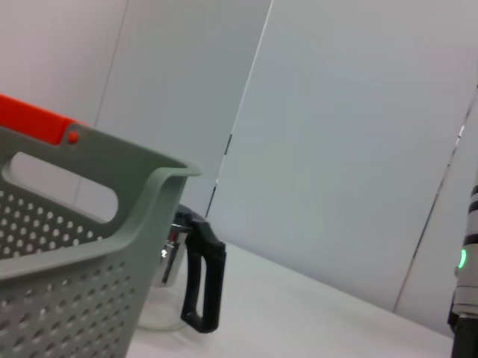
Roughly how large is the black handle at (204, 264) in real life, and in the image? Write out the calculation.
Real size ~ 10.9 cm
Opposite edges: (201, 332), (207, 223)
Apparent size = sqrt((207 - 201)**2 + (332 - 223)**2) = 109 px
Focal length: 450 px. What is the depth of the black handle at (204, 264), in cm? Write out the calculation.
Depth = focal length * real size / apparent size = 450 * 10.9 / 109 = 45.0 cm
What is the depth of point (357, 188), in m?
0.83
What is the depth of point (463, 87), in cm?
77.5
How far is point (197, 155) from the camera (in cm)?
80.3
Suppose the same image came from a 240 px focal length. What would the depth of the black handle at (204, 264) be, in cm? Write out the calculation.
Depth = focal length * real size / apparent size = 240 * 10.9 / 109 = 24.0 cm
